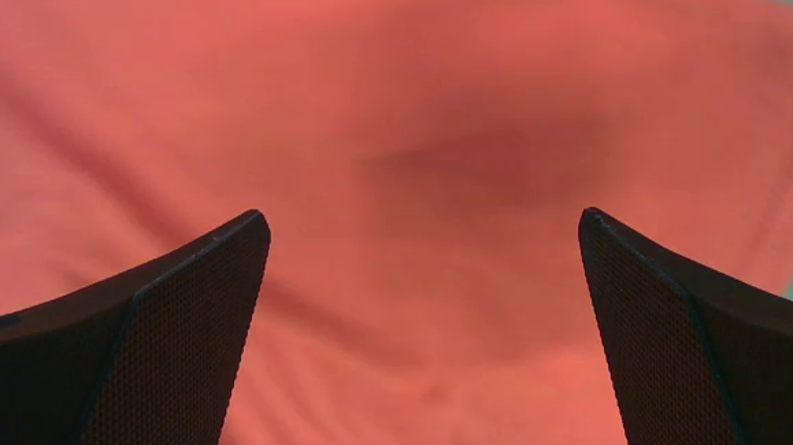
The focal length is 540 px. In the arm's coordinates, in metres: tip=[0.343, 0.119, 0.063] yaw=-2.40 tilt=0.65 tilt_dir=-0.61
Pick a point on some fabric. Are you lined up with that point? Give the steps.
Fabric: at (266, 19)
Spot straight below the gripper: (447, 173)
Gap right in the picture ≈ -0.065 m
Gap up in the picture ≈ 0.056 m
Picture right, in the arm's axes = (cos(yaw), sin(yaw)) = (cos(-2.40), sin(-2.40)) = (-0.737, -0.675)
Picture up, in the arm's axes = (-sin(yaw), cos(yaw)) = (0.675, -0.737)
Move = gap right × picture right + gap up × picture up = -0.065 × (-0.737, -0.675) + 0.056 × (0.675, -0.737) = (0.086, 0.003) m
Target = tip + move = (0.343, 0.119) + (0.086, 0.003) = (0.429, 0.122) m
Length of the move = √(0.086² + 0.003²) = 0.086 m
Lined up (within 0.02 m)? 0.086 ≥ 0.02, so no
